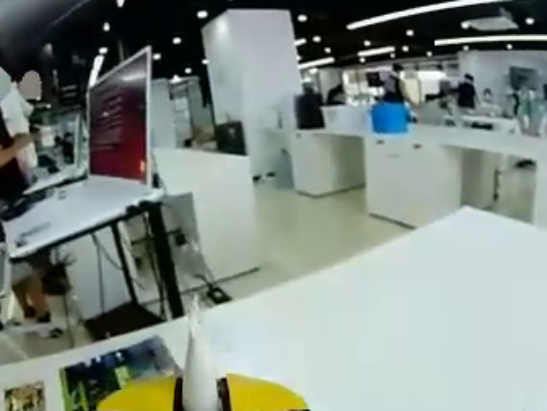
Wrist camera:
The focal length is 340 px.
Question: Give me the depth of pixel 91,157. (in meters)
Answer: 0.721 m

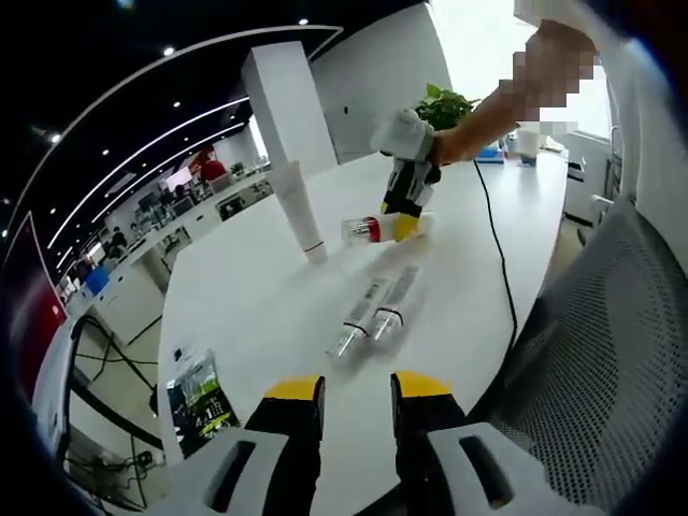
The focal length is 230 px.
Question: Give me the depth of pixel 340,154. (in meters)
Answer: 3.367 m

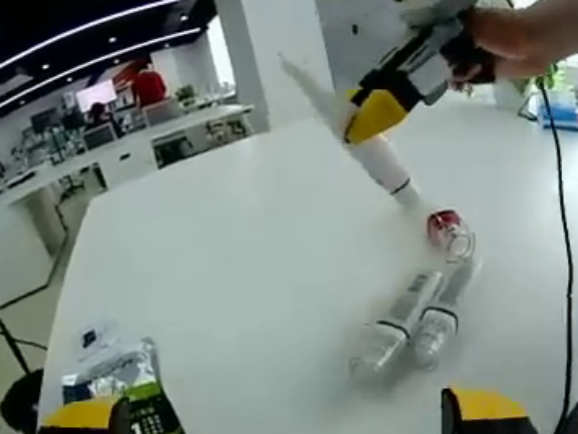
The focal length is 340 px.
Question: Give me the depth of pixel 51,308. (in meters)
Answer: 1.829 m

